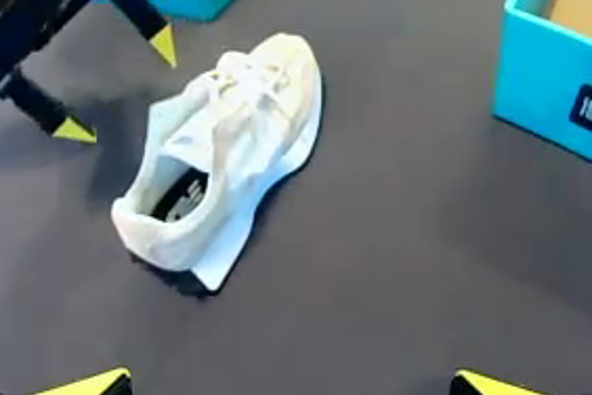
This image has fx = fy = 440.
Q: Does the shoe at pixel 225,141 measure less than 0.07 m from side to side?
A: no
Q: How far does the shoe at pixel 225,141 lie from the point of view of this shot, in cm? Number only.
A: 36.1
